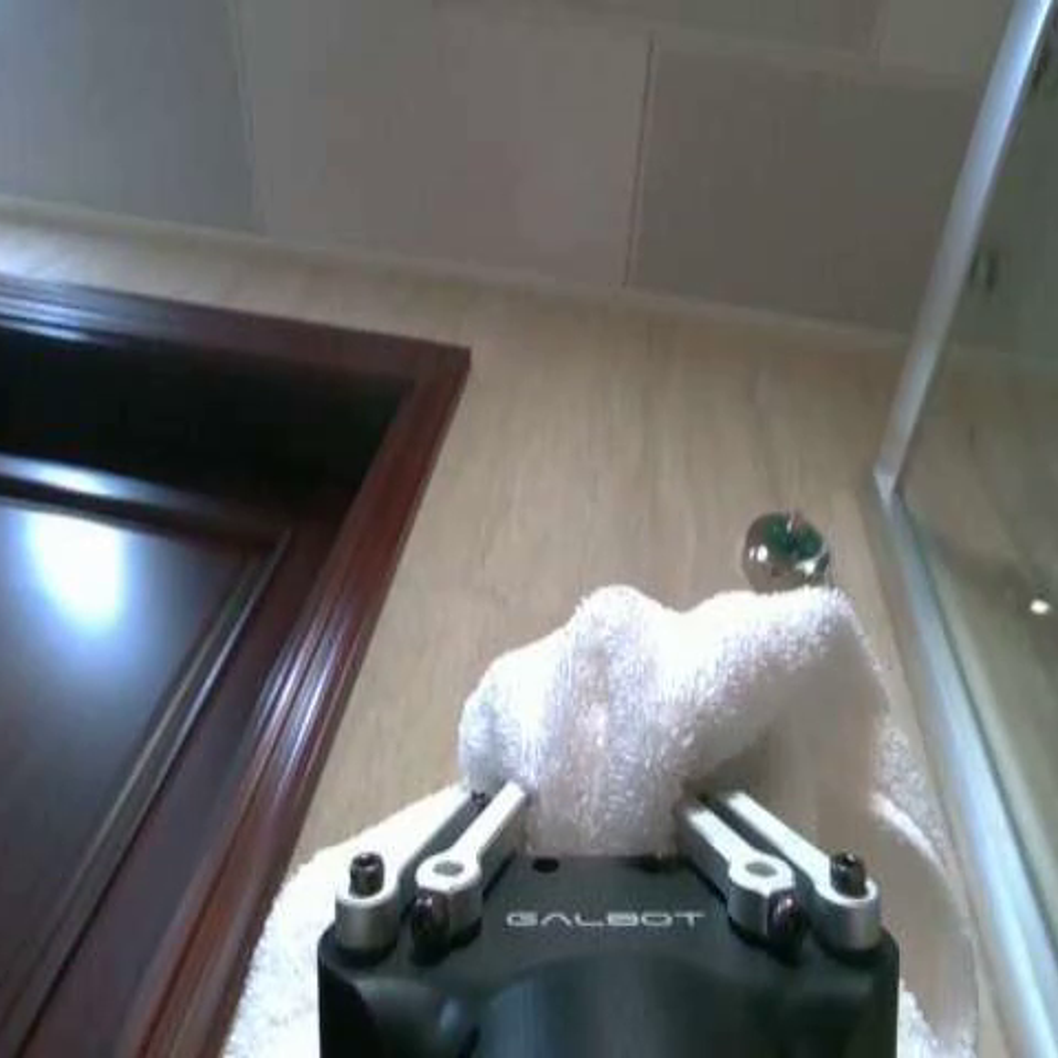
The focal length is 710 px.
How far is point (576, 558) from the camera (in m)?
0.79
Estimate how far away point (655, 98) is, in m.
1.03
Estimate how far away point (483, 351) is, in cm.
104.3
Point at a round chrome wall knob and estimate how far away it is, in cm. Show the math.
Position in the image: (787, 549)
Opposite edges: (743, 552), (827, 552)
Size in the image = 827 − 743 = 84 px
True size ≈ 8.9 cm
Depth = focal length × true size ÷ size in the image = 710 × 8.9 ÷ 84 = 75.2 cm
